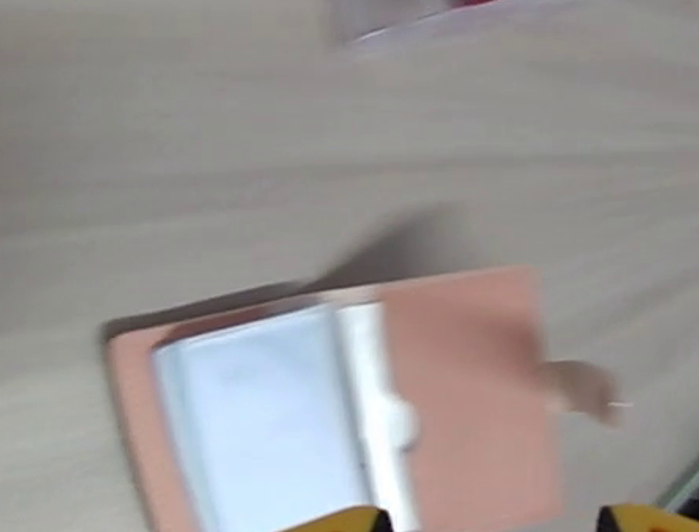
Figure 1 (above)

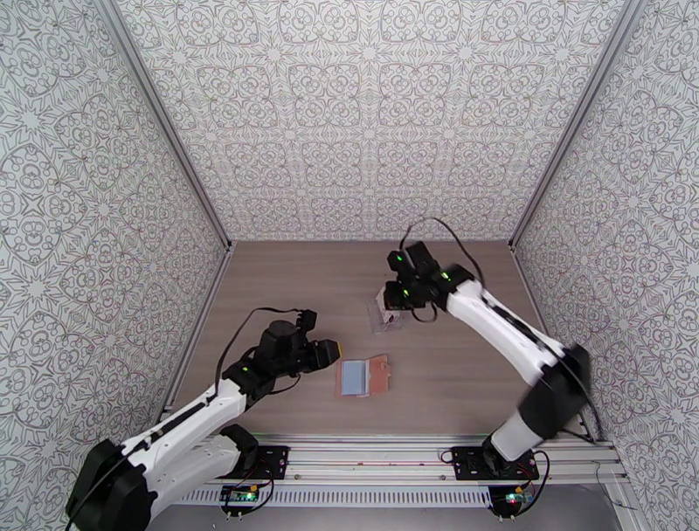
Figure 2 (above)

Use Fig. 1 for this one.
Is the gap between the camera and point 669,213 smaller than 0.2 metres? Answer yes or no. no
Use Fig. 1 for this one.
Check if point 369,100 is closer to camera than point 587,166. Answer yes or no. yes
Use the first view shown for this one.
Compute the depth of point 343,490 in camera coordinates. 0.225 metres
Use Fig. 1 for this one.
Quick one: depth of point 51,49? 0.179 metres
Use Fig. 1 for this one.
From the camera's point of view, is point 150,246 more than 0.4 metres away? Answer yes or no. no
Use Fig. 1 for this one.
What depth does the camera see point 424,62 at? 0.285 metres
